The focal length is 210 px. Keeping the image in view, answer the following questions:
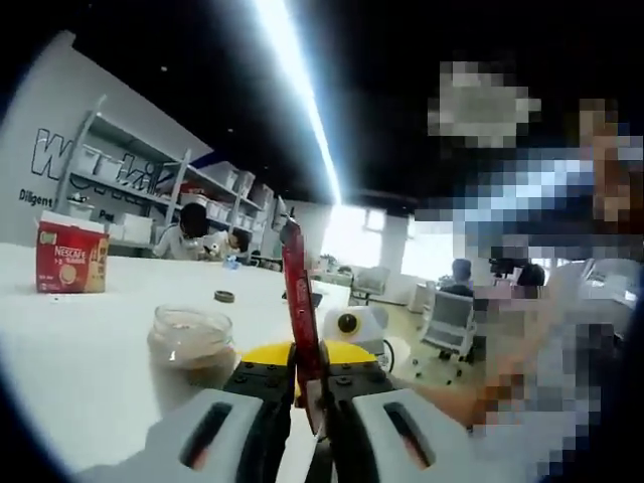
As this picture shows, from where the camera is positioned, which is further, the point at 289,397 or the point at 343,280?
the point at 343,280

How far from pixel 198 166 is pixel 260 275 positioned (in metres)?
2.749

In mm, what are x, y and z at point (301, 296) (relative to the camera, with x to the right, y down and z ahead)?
(-7, 28, 113)

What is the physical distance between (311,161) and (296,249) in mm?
3794

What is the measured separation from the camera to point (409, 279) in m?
4.480

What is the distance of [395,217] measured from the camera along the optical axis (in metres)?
4.825

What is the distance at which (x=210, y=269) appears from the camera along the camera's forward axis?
1.309m

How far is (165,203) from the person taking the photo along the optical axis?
2.080 m

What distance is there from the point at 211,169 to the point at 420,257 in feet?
15.688

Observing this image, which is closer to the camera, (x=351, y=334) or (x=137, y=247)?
(x=351, y=334)

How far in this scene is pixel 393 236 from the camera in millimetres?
4758

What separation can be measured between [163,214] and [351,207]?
13.352 ft

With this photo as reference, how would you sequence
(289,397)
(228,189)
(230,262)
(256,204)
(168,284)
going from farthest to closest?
(256,204) → (228,189) → (230,262) → (168,284) → (289,397)

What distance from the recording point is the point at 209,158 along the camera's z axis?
3.343 meters

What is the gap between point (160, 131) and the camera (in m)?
2.106

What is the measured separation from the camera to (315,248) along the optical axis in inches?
202.32

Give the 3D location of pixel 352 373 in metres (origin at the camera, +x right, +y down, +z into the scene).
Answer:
(0.015, 0.053, 0.074)
